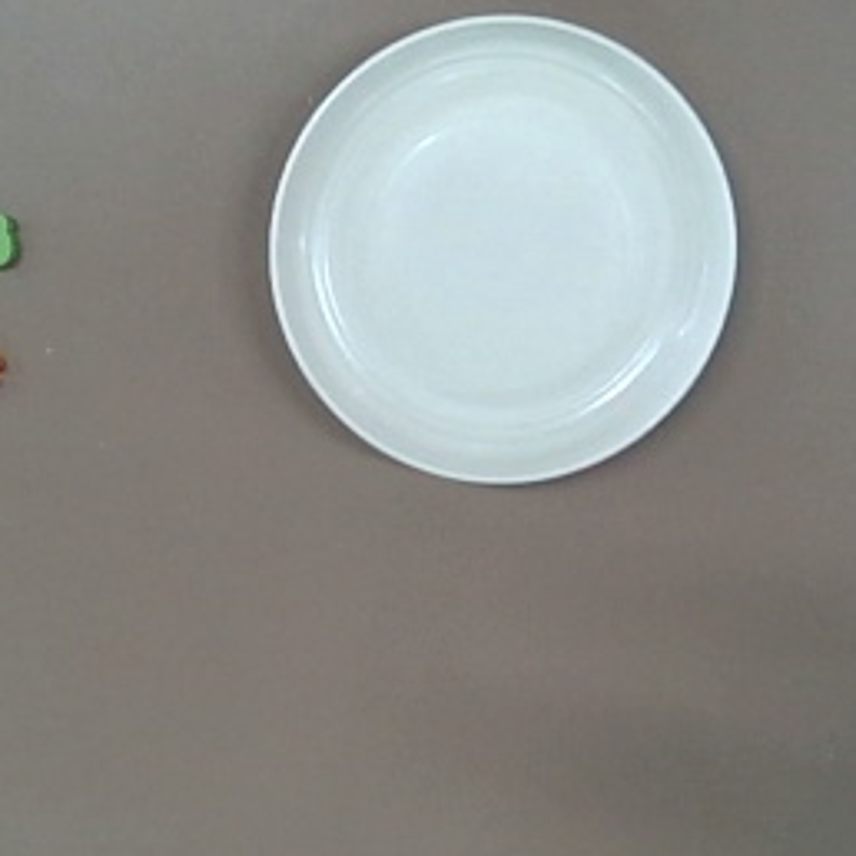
**Question:** How far does the beige plate lie from the point of view of this shot?
A. 262 mm
B. 121 mm
C. 566 mm
**Answer:** C

**Question:** the beige plate how wide
A. 201 mm
B. 103 mm
**Answer:** A

